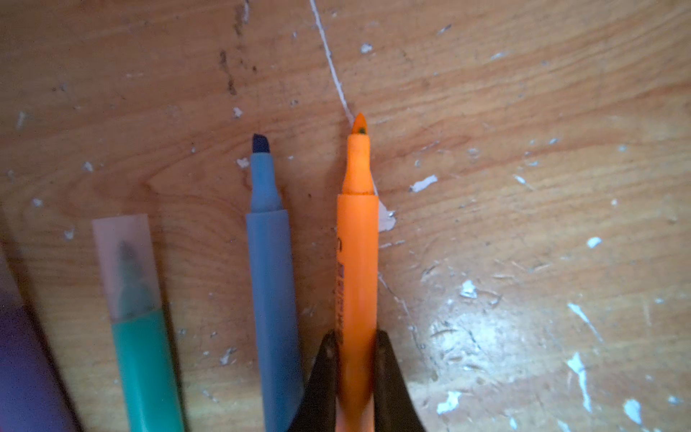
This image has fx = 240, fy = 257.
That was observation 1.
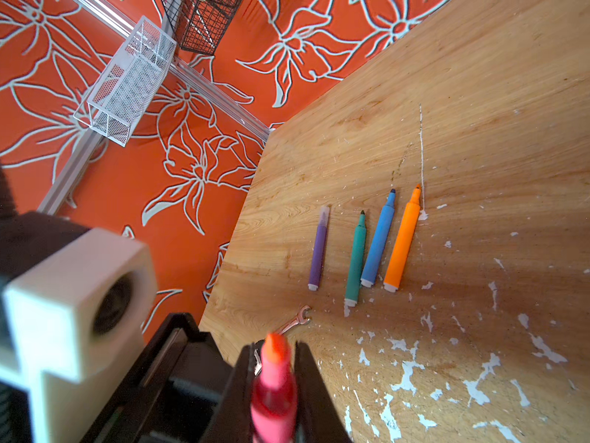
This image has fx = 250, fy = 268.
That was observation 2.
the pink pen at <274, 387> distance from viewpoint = 6.9 centimetres
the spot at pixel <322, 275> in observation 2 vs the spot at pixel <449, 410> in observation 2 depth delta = 17.0 centimetres
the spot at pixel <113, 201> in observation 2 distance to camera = 60.2 centimetres
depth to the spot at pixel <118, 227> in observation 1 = 8.7 centimetres
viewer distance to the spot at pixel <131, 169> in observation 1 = 9.8 centimetres
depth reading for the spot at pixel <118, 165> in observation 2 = 61.5 centimetres
